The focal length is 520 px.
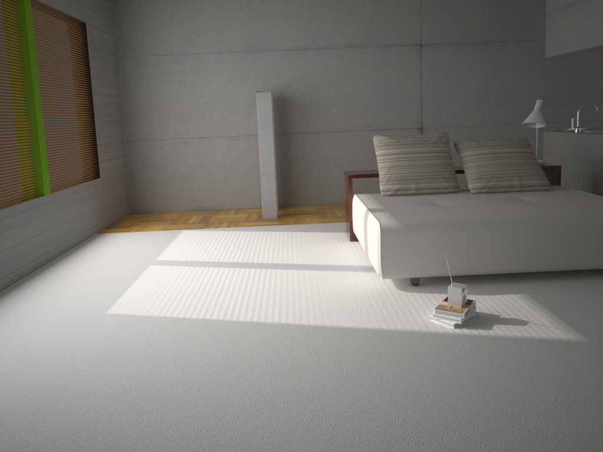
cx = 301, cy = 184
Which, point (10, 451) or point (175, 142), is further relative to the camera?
point (175, 142)

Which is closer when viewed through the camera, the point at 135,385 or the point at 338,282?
the point at 135,385

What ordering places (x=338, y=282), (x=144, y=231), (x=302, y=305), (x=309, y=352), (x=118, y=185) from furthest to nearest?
1. (x=118, y=185)
2. (x=144, y=231)
3. (x=338, y=282)
4. (x=302, y=305)
5. (x=309, y=352)

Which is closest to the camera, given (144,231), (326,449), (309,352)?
(326,449)

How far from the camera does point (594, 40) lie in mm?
5708

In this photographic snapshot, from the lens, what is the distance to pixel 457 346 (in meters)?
2.98

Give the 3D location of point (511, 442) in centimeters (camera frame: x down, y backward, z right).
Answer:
(104, -210, 85)

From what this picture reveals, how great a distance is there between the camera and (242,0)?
24.6 ft

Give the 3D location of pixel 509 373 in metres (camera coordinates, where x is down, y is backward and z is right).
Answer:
(0.96, -2.65, 1.06)

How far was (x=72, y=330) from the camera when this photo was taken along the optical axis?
11.3 ft

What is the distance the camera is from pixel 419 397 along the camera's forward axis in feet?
8.08

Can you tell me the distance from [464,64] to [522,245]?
4429 mm

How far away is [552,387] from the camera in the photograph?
2501mm

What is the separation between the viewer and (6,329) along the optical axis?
3.51 metres

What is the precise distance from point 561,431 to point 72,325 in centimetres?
297

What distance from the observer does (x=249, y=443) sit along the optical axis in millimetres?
2168

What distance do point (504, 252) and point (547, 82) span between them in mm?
4817

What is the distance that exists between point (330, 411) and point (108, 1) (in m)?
6.72

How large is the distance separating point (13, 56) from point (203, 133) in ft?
10.0

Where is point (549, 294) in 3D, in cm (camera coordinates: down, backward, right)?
(79, -374, 178)

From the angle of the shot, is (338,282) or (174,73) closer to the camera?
(338,282)

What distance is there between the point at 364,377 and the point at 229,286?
1787mm

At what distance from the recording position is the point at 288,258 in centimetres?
499
